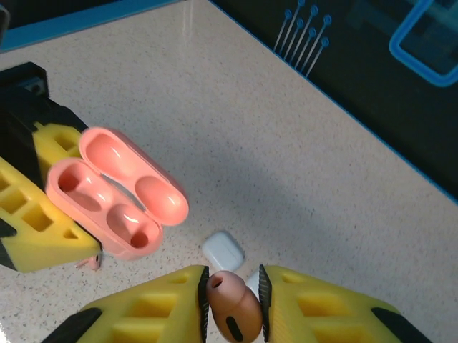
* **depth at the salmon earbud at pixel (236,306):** 80 millimetres
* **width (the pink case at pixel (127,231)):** 54 millimetres
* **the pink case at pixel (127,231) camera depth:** 136 millimetres
